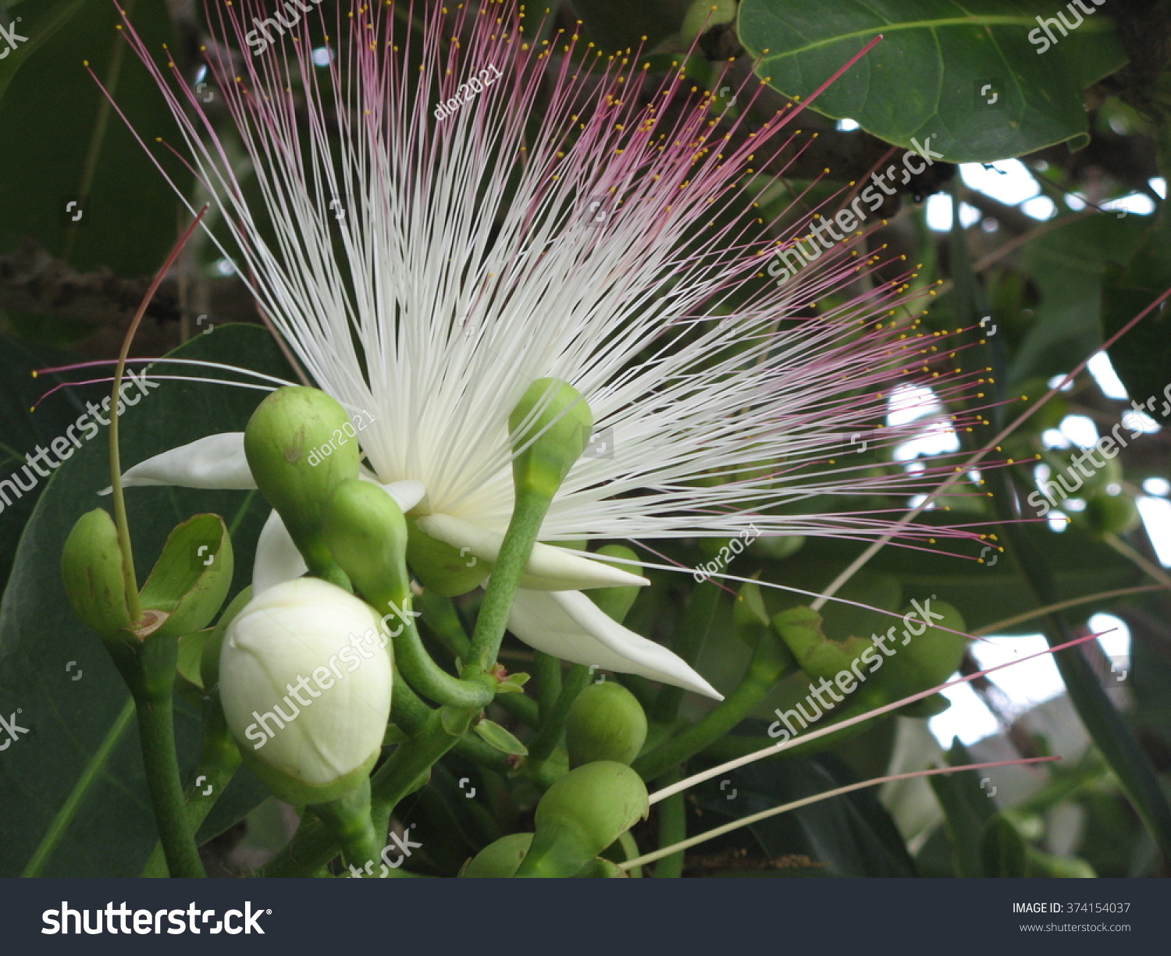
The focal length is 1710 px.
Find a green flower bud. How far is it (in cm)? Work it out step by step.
Pixel: (306, 688)
Edge pixels: (301, 578), (315, 803)
Size in the image = sqrt((315 - 301)^2 + (803 - 578)^2) = 225 px
True size: about 3.2 cm
Distance = focal length * true size / size in the image = 1710 * 3.2 / 225 = 24.3 cm
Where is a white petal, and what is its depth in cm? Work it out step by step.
Pixel: (540, 559)
Edge pixels: (418, 522), (648, 583)
Size in the image = sqrt((648 - 418)^2 + (583 - 522)^2) = 238 px
True size: about 4.0 cm
Distance = focal length * true size / size in the image = 1710 * 4.0 / 238 = 28.7 cm
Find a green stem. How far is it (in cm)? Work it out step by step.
Pixel: (163, 752)
Edge pixels: (149, 637), (179, 874)
Size in the image = sqrt((179 - 149)^2 + (874 - 637)^2) = 239 px
True size: about 3.8 cm
Distance = focal length * true size / size in the image = 1710 * 3.8 / 239 = 27.2 cm
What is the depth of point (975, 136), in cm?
36.4
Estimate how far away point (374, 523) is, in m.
0.25
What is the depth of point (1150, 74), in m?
0.41
